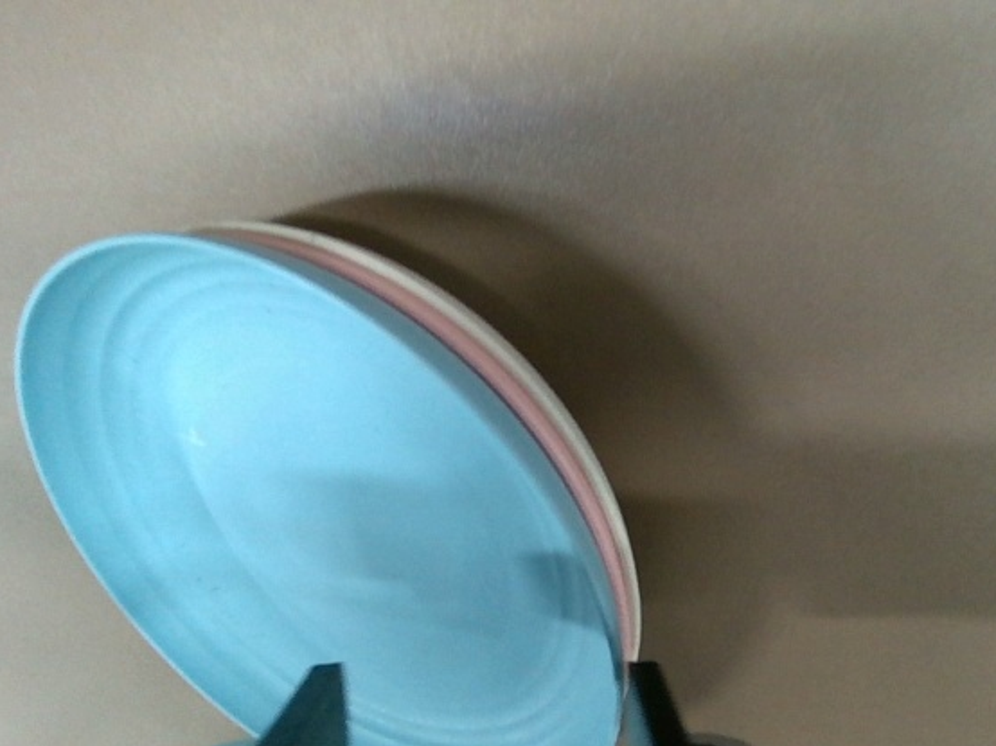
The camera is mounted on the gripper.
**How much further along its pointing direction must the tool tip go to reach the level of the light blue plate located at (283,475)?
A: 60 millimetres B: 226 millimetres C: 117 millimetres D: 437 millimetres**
A

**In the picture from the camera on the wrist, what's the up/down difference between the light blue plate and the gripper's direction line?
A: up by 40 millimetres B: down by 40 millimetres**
A

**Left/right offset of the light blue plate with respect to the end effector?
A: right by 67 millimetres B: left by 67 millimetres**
B

